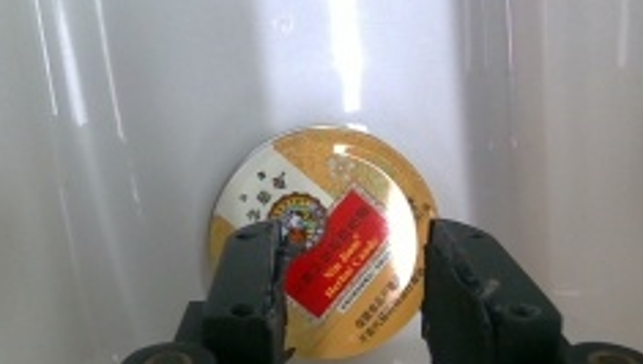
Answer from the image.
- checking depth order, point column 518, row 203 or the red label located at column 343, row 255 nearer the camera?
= red label located at column 343, row 255
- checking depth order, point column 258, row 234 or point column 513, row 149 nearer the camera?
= point column 258, row 234
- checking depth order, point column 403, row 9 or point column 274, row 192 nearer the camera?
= point column 274, row 192
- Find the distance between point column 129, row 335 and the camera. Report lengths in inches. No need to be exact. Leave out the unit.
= 8
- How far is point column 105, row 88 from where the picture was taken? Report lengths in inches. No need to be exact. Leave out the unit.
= 7
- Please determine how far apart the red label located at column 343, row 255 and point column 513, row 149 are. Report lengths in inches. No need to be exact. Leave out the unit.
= 3
